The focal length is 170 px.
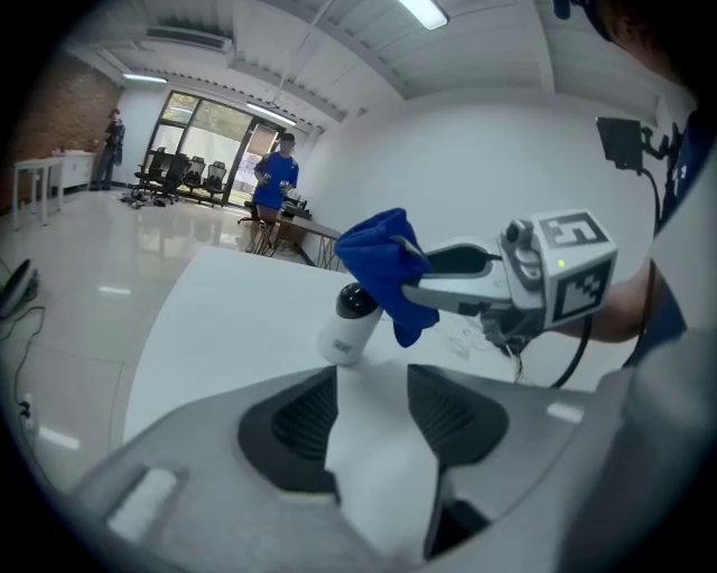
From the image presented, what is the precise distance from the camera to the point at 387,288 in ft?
0.495

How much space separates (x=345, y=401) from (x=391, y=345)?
0.550ft

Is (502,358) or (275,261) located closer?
(275,261)

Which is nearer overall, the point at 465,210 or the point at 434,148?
the point at 465,210

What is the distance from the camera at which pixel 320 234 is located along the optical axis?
145.0cm

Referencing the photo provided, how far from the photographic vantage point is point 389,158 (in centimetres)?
157.3

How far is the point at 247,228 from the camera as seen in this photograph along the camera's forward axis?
2.814m

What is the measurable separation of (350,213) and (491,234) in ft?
4.973

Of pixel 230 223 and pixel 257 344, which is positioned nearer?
pixel 257 344

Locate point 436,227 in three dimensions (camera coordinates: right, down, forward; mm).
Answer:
(517, -417, 1149)

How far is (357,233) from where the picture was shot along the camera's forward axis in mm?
136

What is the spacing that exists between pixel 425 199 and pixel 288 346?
1.403 m

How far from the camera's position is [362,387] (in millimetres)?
203

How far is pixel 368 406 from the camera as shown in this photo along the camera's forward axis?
179 millimetres

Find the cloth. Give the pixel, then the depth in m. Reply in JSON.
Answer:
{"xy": [388, 263], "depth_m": 0.130}

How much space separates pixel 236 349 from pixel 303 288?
223mm

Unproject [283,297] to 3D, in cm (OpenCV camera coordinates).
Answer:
(-15.9, 2.4, 31.1)

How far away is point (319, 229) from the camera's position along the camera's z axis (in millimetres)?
1525
